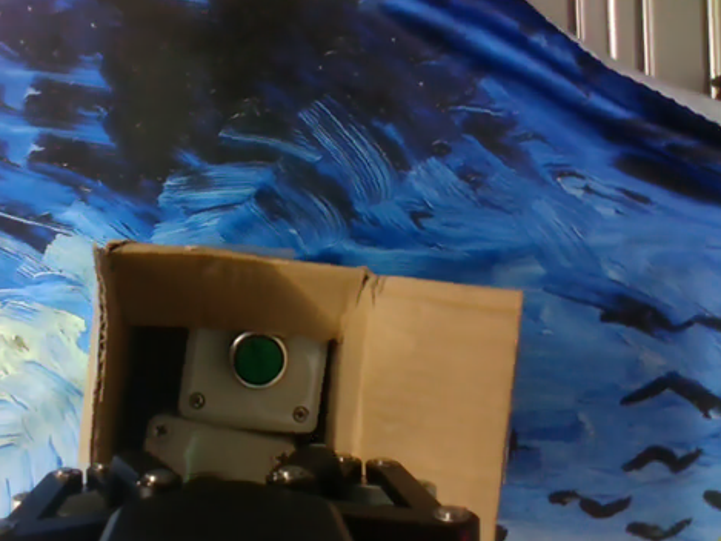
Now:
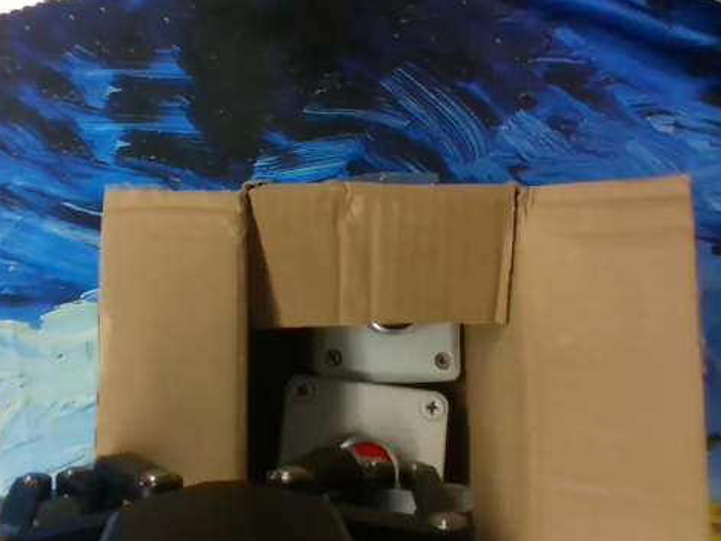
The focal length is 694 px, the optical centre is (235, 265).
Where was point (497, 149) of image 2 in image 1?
[403, 194]
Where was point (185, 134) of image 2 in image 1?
[100, 145]
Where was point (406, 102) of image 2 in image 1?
[321, 136]
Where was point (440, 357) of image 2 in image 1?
[298, 411]
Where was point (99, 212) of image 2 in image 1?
[6, 214]
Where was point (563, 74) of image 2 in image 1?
[481, 125]
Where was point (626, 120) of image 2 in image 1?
[537, 179]
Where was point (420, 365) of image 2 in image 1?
[279, 416]
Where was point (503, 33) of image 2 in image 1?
[427, 76]
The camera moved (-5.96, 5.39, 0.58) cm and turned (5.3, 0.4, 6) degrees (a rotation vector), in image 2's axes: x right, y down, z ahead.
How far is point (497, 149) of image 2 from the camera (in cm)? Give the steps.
In image 1: (403, 194)
Lens distortion: small
With the camera's turn undone = (403, 194) rotated by (-5.3, -0.4, -6) degrees = (392, 242)
Parallax in x = 392 - 497 = -105 px
Pixels from centre = 392 - 235 = 157 px
Depth = (focal length * move right - pixels from centre * move ahead) / parallax = (694 * (-5.96) - 157 * 0.58) / (-105) = (-4136.24 - 91.06) / (-105) = -4227.3 / (-105) = 40.3 cm
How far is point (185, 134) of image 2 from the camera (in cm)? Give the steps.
In image 1: (100, 145)
Lens distortion: small
With the camera's turn undone = (100, 145) rotated by (-5.3, -0.4, -6) degrees = (88, 225)
Parallax in x = 88 - 185 = -97 px
Pixels from centre = 88 - 235 = -147 px
Depth = (focal length * move right - pixels from centre * move ahead) / parallax = (694 * (-5.96) - (-147) * 0.58) / (-97) = (-4136.24 - (-85.26)) / (-97) = -4050.98 / (-97) = 41.8 cm
